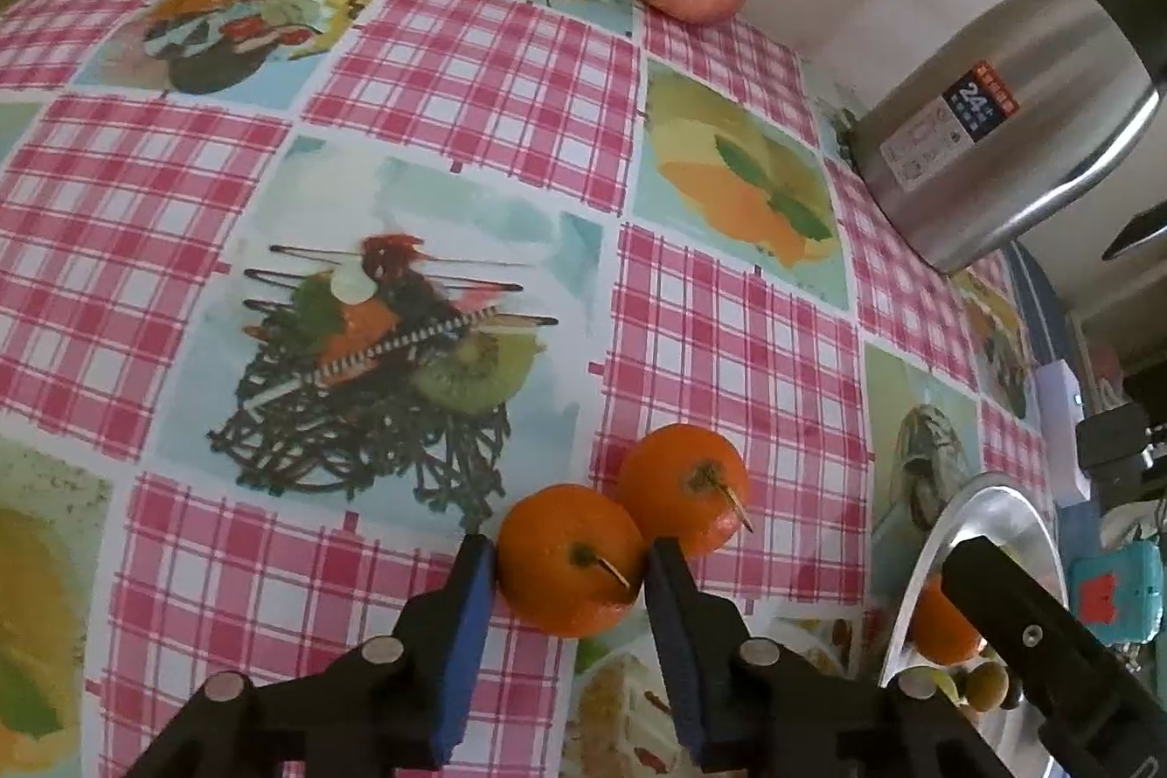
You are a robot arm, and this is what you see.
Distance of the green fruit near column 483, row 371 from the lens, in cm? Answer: 15.1 cm
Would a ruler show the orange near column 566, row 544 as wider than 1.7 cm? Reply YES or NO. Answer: YES
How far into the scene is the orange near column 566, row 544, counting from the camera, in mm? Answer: 117 mm
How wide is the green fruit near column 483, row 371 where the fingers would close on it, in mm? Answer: 22 mm
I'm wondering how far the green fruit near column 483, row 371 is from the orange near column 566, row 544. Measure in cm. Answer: 5.8 cm
